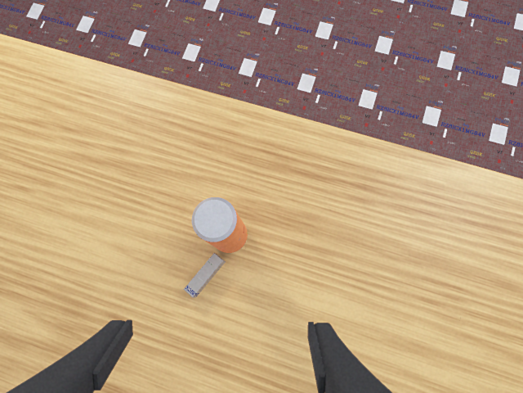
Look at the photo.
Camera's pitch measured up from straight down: 14°
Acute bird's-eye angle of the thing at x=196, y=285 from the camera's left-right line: 51°
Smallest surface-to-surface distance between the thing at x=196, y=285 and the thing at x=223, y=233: 0.3 inches
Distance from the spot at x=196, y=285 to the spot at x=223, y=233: 5.4 inches
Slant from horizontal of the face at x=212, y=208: 0°
